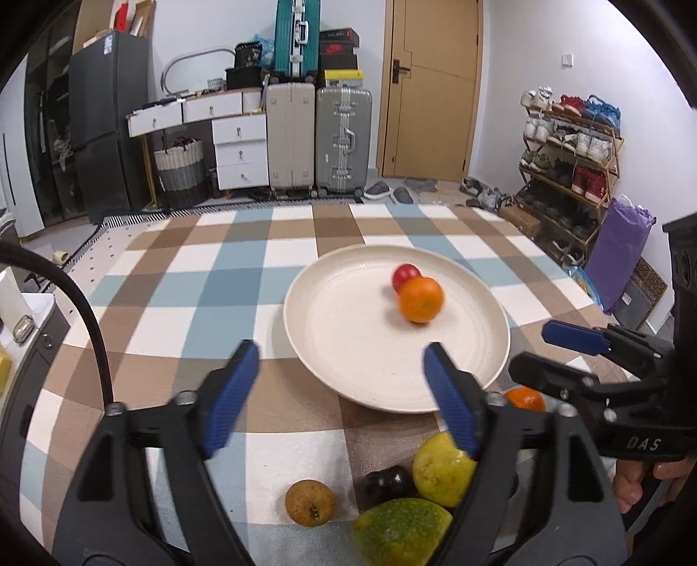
- Locate a yellow-green fruit and estimate the distance from the camera (inches).
- (442, 469), 4.4 inches
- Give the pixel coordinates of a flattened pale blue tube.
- I can't answer that: there isn't a flattened pale blue tube in the photo.
- For this image, is the brown round fruit at (310, 501) less than 2.9 inches away from the camera?
- No.
- I'd like the distance from the camera to the spot at (192, 184). Measure in inches.
- The camera's distance to the spot at (192, 184) comes out to 67.7 inches.
- Distance between the spot at (276, 257) and the spot at (506, 331) please
Measure in inches.
- The spot at (506, 331) lies at a distance from the spot at (276, 257) of about 11.8 inches.
